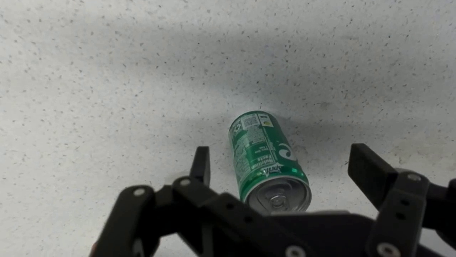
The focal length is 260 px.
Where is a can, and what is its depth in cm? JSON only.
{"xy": [265, 153], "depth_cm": 21.2}
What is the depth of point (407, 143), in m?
0.327
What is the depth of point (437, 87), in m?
0.288
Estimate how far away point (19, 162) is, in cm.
27.7
